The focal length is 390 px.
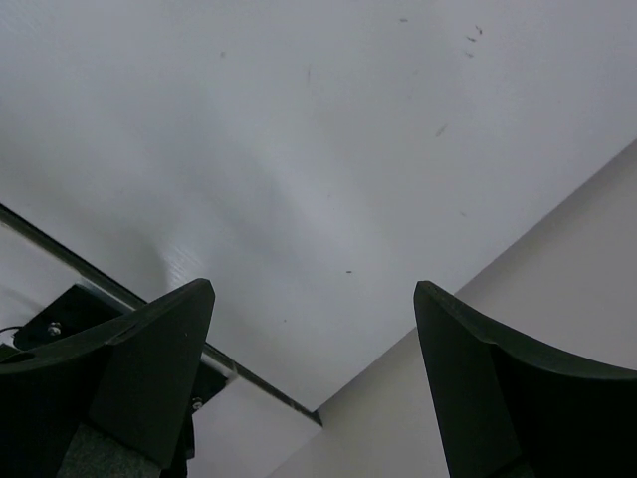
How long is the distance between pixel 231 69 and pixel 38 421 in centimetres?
29.3

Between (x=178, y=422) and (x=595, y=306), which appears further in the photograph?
(x=595, y=306)

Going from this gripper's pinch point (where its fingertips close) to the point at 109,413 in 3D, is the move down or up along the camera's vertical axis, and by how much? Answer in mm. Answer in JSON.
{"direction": "down", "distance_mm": 18}

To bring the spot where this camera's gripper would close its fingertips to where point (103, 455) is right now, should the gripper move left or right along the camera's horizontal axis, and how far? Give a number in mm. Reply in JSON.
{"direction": "left", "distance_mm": 40}

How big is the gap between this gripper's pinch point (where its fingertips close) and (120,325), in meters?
0.070

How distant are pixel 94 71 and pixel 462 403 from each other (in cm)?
30.5

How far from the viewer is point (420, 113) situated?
39.8 cm

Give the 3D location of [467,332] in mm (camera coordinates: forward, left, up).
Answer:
(92, -33, -23)

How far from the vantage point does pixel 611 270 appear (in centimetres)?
49.6

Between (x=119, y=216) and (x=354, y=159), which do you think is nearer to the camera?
(x=119, y=216)

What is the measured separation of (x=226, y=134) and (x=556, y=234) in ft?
1.608

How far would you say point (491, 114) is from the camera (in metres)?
0.438

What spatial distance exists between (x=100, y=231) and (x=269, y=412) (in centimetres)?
32.0

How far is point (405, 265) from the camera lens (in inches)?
19.47

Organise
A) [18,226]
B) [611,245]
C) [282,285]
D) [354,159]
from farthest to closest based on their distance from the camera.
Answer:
[611,245] → [282,285] → [354,159] → [18,226]

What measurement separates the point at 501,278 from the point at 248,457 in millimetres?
439

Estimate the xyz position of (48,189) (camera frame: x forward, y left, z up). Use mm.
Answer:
(293, 212, 35)

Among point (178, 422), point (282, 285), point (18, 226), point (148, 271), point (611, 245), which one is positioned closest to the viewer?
point (178, 422)

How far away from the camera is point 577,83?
47.2 centimetres

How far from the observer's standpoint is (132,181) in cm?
31.5

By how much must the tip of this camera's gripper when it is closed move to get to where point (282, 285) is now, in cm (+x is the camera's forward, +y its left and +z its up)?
(27.8, 4.3, -3.4)

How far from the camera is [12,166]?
10.89 inches

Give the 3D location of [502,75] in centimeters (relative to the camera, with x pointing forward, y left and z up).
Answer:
(41.9, -18.9, 17.4)

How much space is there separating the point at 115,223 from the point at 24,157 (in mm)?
78

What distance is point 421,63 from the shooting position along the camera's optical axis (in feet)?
1.221

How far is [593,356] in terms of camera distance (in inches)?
17.57
